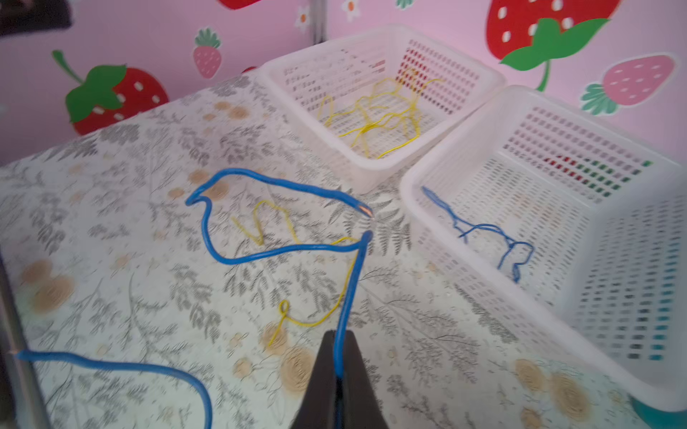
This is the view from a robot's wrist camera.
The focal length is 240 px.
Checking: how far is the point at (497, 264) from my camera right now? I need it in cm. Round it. About 33 cm.
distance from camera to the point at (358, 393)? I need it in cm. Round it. About 6 cm.
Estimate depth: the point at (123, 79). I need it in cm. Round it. About 46 cm.
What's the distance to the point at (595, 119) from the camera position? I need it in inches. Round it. About 14 in.
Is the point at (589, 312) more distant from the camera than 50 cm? No.
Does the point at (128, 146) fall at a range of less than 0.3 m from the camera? No.
